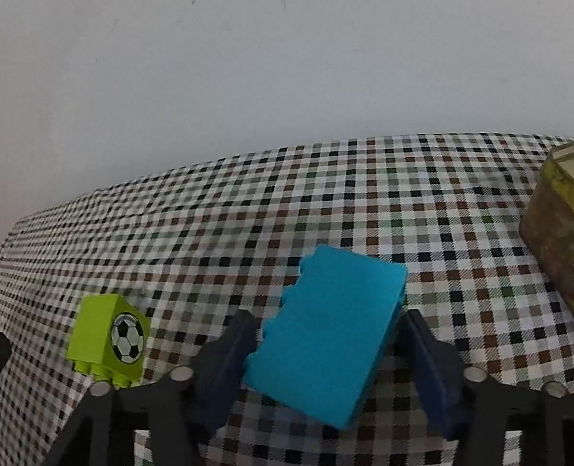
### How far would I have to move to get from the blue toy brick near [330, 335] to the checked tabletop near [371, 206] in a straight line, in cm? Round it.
About 10cm

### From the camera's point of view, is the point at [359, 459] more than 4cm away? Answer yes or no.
Yes

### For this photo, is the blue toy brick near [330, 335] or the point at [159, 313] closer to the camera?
The blue toy brick near [330, 335]

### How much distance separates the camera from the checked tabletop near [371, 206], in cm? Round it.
About 18cm

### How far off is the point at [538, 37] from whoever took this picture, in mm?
About 126mm

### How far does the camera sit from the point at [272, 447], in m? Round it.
About 0.11m

